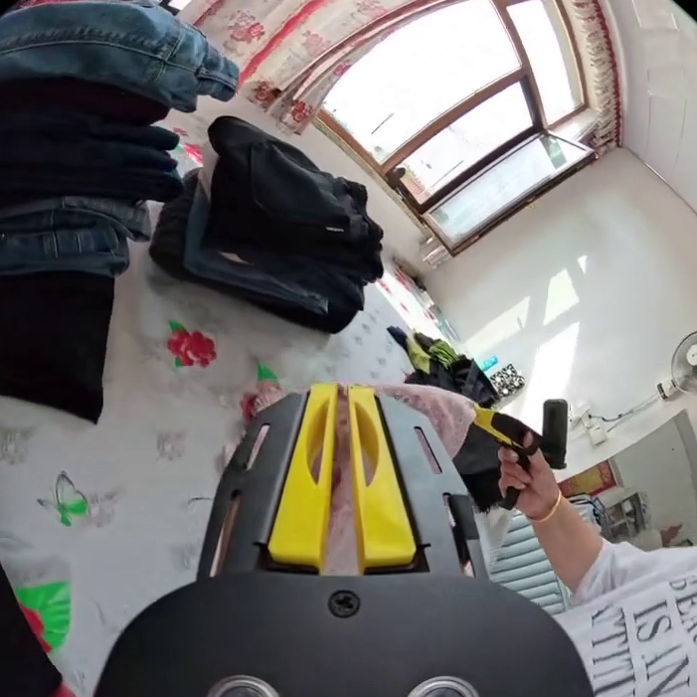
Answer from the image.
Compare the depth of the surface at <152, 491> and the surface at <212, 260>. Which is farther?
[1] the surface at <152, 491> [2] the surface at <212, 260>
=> 2
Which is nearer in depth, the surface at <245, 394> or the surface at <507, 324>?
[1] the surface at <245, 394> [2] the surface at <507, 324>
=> 1
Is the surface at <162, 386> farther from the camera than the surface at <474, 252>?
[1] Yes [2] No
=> 2
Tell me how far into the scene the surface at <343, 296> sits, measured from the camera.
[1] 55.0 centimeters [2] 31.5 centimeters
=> 1
